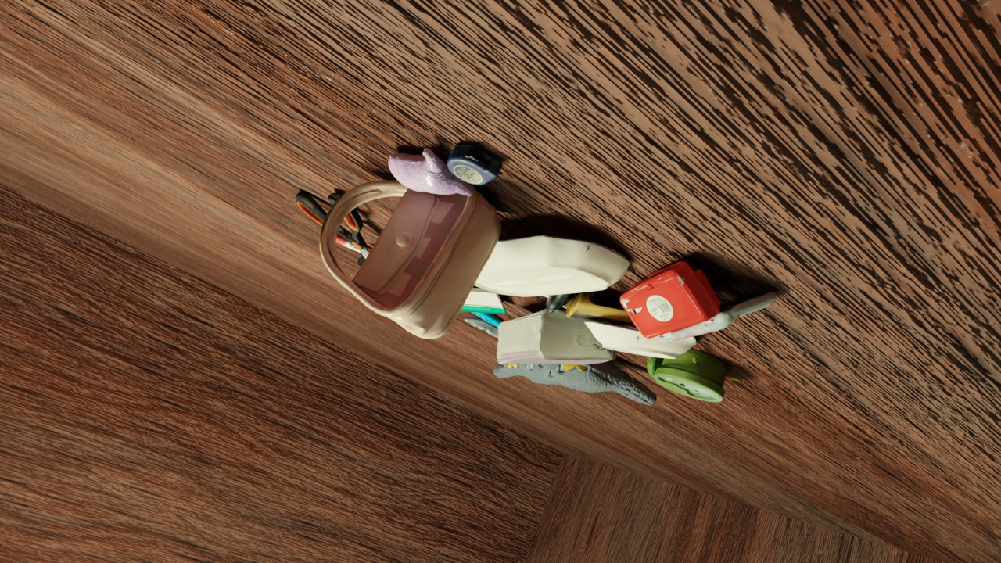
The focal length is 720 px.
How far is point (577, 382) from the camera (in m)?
1.396
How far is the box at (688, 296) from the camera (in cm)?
90.2
